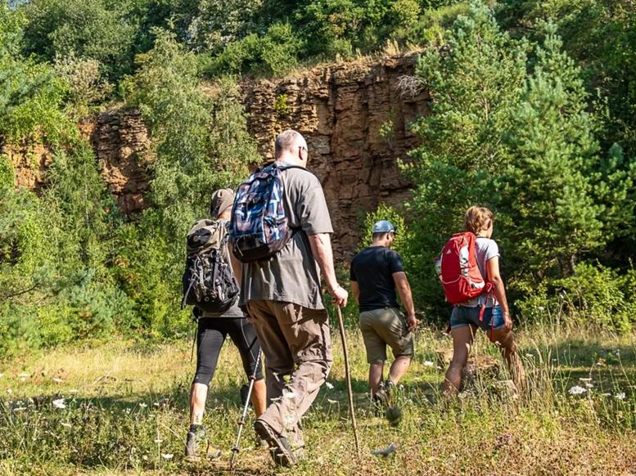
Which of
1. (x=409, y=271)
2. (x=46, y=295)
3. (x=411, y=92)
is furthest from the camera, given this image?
(x=411, y=92)

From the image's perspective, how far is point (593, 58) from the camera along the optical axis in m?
23.4

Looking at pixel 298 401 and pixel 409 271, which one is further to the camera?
pixel 409 271

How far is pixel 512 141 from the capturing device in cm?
1514

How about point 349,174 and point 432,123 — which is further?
point 349,174

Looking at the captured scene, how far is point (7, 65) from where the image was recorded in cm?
2024

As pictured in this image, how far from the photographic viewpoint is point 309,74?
3172 centimetres

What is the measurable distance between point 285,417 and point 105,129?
109 ft

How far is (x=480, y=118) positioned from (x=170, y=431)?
15.8 m

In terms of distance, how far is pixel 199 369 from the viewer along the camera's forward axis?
539 centimetres

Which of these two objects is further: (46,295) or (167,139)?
(167,139)

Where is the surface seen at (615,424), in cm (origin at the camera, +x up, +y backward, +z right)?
(-122, -497, 194)

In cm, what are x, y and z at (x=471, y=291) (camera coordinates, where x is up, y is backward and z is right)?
(-42, -596, 120)

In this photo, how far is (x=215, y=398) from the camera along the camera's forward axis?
24.9 ft

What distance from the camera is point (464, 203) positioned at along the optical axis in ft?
59.1

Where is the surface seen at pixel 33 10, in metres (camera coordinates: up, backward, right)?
(14.53, -48.58, -18.15)

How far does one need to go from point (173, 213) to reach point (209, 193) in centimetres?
158

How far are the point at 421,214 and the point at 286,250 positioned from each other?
1633 cm

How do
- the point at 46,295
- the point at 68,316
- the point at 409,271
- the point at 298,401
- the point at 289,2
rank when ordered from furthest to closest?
the point at 289,2 > the point at 68,316 > the point at 409,271 > the point at 46,295 > the point at 298,401

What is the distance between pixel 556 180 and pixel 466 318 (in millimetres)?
9076

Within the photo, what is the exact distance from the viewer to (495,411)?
5.19m

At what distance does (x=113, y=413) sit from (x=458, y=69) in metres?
15.8

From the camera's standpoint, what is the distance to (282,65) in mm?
33893
